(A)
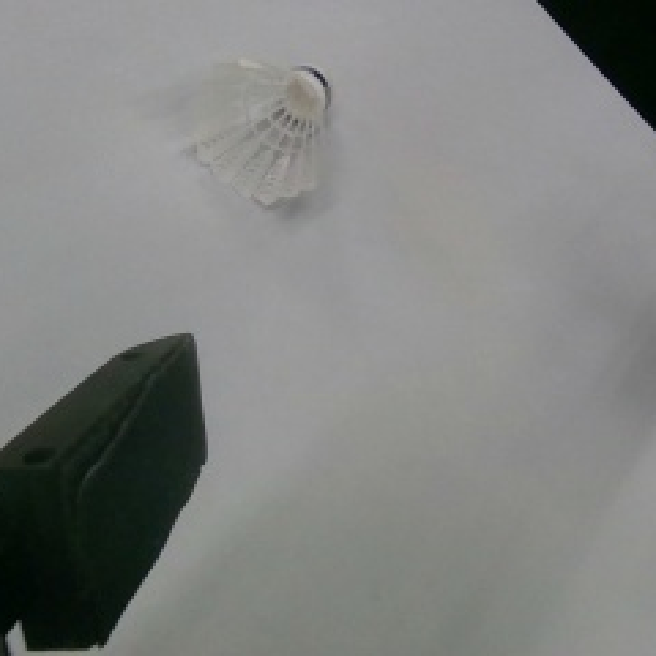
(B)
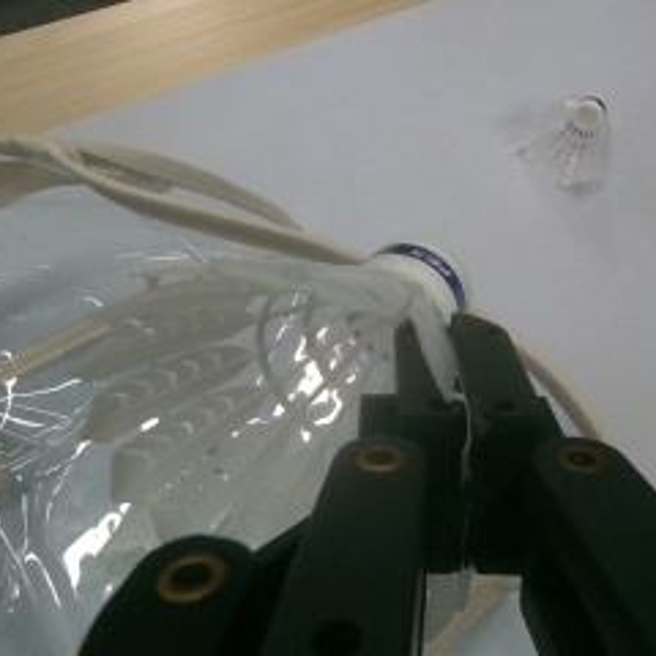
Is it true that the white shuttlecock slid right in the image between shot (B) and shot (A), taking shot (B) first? no
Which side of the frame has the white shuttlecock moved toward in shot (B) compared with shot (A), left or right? right
